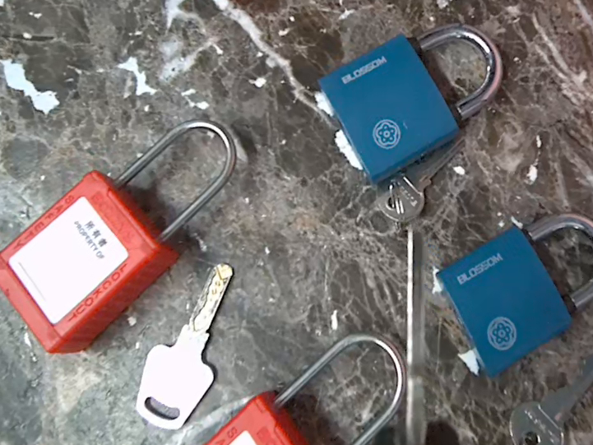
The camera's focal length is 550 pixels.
Please tell me the depth of the spot at pixel <89, 159> as seen from the camera.
[1] 15.0 cm
[2] 5.9 cm
[3] 9.4 cm
[4] 23.9 cm
Answer: [4]
Please tell me the depth of the spot at pixel <154, 415> as seen from the camera.
[1] 21.7 cm
[2] 37.0 cm
Answer: [1]
Please tell me the depth of the spot at pixel <147, 347> as seen from the camera.
[1] 7.1 cm
[2] 10.4 cm
[3] 15.2 cm
[4] 22.3 cm
Answer: [4]
Please tell me the depth of the spot at pixel <516, 261> as seen from the camera.
[1] 10.9 cm
[2] 18.9 cm
Answer: [2]
Please tell me the depth of the spot at pixel <224, 271> as seen from the camera.
[1] 41.6 cm
[2] 11.7 cm
[3] 22.1 cm
[4] 6.2 cm
Answer: [3]
Please tell me the depth of the spot at pixel <92, 143> as seen from the camera.
[1] 38.4 cm
[2] 9.3 cm
[3] 15.0 cm
[4] 24.0 cm
Answer: [4]
i need the depth for the spot at pixel <459, 95>
[1] 14.1 cm
[2] 21.6 cm
Answer: [2]
How far is the spot at pixel <459, 95> located from the spot at pixel <516, 261>?
[1] 14.2 cm
[2] 29.7 cm
[3] 6.8 cm
[4] 61.9 cm
Answer: [3]
